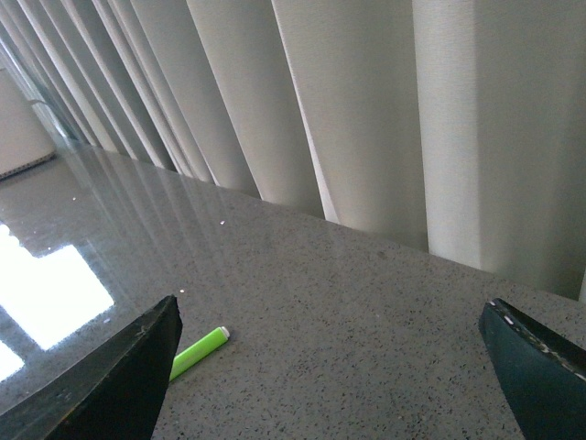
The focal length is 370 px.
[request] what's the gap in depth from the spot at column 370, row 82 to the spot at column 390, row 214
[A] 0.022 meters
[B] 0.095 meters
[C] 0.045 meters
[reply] B
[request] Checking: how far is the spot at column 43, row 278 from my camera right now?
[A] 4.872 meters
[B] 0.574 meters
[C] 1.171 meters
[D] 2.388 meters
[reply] B
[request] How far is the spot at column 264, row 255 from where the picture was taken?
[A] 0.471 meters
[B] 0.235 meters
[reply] A
